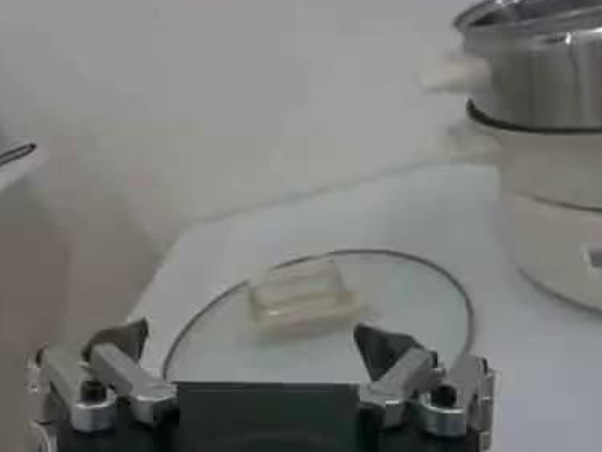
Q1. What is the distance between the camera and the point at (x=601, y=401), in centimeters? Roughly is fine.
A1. About 37 cm.

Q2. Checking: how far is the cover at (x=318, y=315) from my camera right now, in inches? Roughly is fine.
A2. About 19 in.

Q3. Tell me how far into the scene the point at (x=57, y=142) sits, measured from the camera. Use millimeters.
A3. About 838 mm.

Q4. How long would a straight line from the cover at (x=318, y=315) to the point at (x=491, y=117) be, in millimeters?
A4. About 220 mm.

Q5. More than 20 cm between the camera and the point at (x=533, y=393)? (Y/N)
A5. Y.

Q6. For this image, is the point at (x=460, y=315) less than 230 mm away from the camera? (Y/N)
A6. N.

